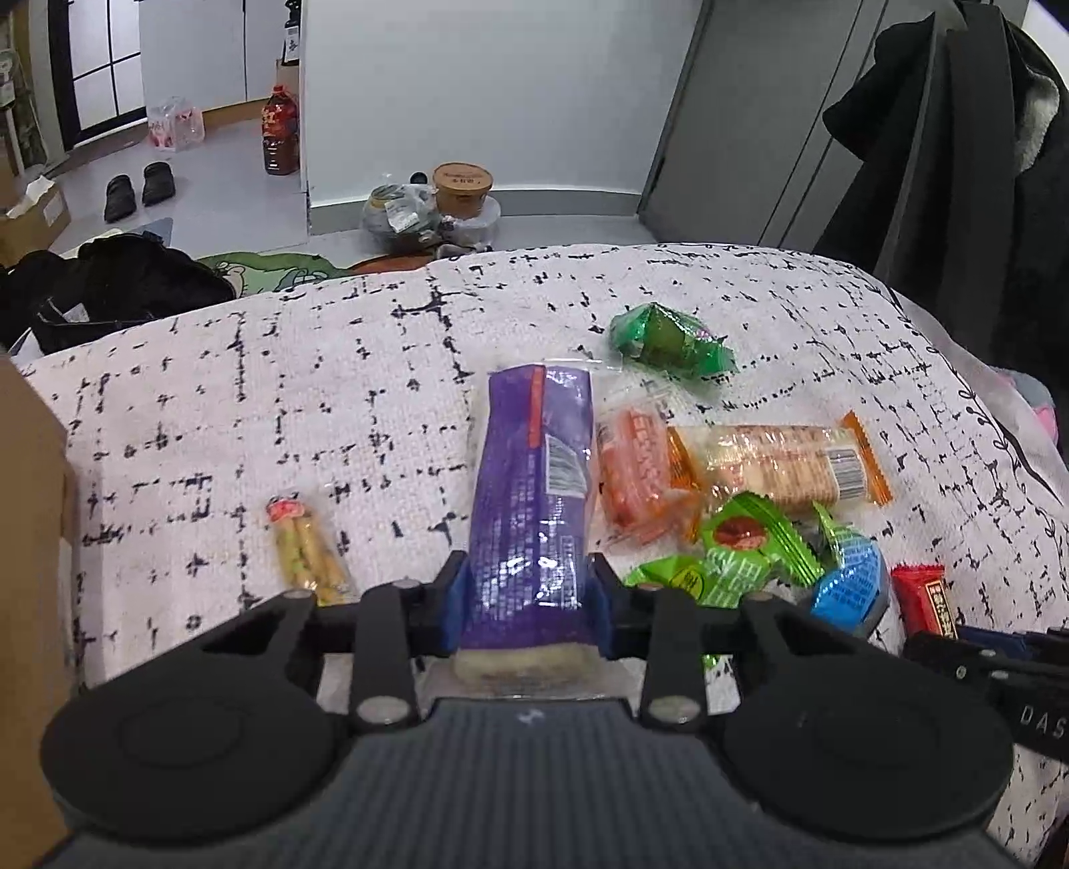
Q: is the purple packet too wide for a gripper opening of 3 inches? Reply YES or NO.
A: NO.
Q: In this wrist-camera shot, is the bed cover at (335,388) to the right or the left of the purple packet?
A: Left.
